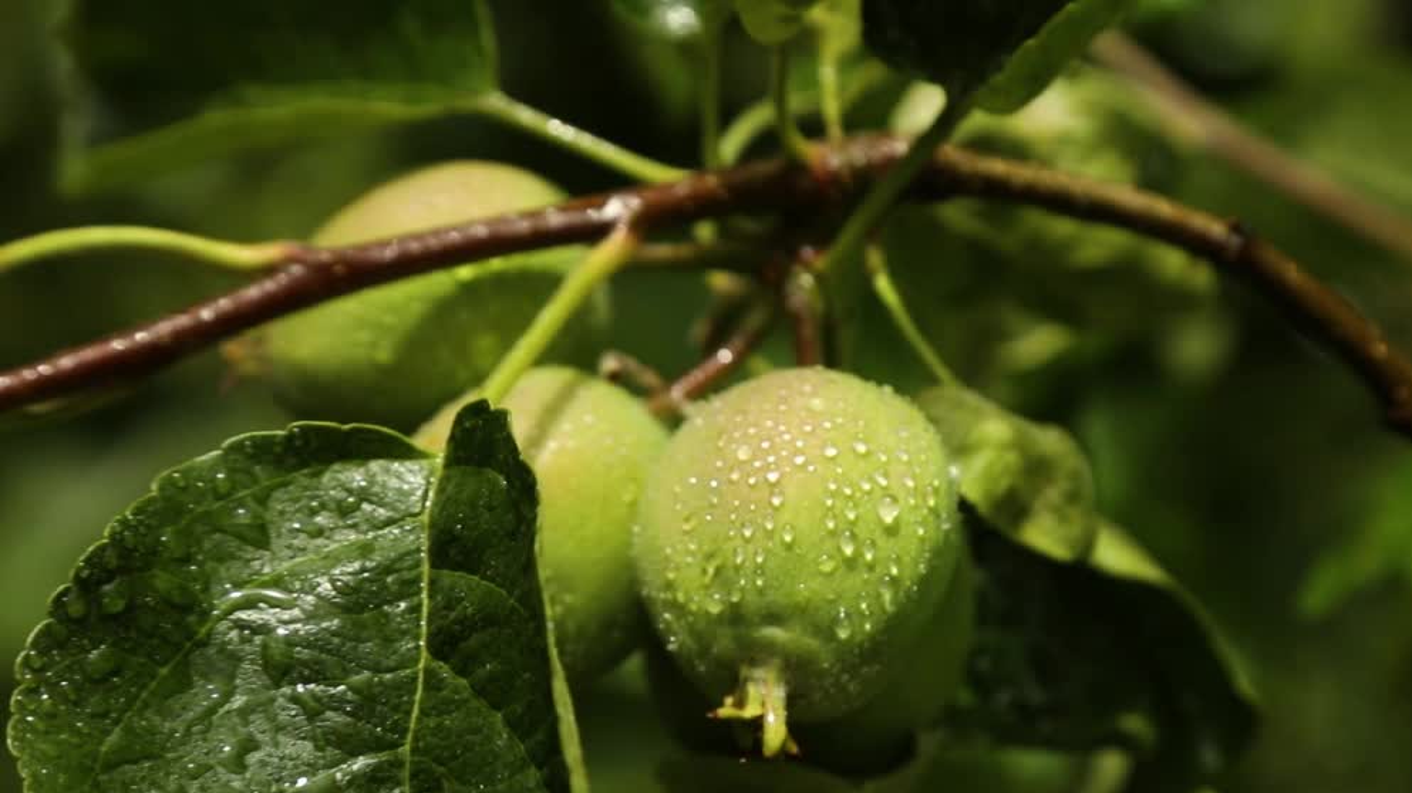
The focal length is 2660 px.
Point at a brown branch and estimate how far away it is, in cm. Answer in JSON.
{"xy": [1362, 357], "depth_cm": 27.5}
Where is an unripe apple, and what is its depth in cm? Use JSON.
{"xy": [808, 557], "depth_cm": 23.6}
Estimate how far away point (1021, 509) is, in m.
0.26
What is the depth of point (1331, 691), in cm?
51.3
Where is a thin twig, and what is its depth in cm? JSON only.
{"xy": [1371, 213], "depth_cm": 41.0}
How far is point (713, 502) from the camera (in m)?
0.24
